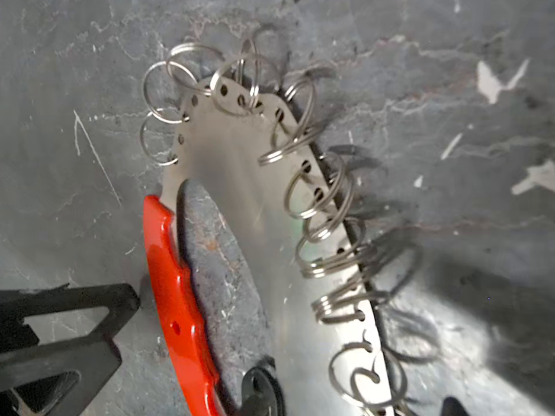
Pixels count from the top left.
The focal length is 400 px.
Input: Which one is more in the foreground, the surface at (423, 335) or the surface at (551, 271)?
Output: The surface at (551, 271)
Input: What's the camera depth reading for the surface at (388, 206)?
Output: Roughly 113 millimetres
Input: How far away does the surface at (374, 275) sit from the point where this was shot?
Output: Roughly 121 millimetres
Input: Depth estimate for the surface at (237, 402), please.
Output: Roughly 190 millimetres
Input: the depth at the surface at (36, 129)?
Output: Roughly 312 millimetres
